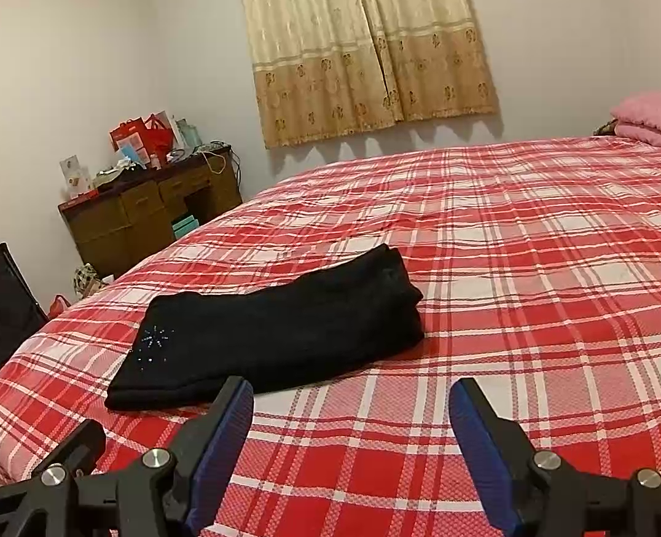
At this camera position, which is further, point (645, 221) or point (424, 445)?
point (645, 221)

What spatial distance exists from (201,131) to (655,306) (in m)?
2.92

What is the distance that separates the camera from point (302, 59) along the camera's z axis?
216.6 cm

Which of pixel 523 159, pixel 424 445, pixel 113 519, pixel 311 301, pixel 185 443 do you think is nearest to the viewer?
pixel 113 519

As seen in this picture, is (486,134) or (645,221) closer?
(645,221)

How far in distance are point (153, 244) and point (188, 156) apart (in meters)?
0.76

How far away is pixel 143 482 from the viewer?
65mm

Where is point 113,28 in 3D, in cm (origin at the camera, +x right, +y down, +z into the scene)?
(-167.0, -183.6, 209.5)

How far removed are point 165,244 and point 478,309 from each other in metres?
1.97

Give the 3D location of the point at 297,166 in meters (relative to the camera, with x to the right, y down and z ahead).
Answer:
(-0.230, -0.706, 2.542)

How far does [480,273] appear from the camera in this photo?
0.40 meters

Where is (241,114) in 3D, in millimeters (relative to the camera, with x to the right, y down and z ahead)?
(-642, -1102, 2501)

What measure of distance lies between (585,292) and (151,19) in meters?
3.43

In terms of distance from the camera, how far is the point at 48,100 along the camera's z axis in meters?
1.69

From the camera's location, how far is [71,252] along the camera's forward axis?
6.198 feet

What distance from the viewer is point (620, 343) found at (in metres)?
0.23

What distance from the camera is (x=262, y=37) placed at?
2181 mm

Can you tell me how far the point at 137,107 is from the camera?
2375 mm

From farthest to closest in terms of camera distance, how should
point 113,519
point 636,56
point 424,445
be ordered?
1. point 636,56
2. point 424,445
3. point 113,519

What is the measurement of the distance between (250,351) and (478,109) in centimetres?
216.7

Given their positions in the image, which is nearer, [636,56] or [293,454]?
[293,454]

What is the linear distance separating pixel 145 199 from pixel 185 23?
1.60 meters

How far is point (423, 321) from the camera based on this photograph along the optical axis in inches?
13.51
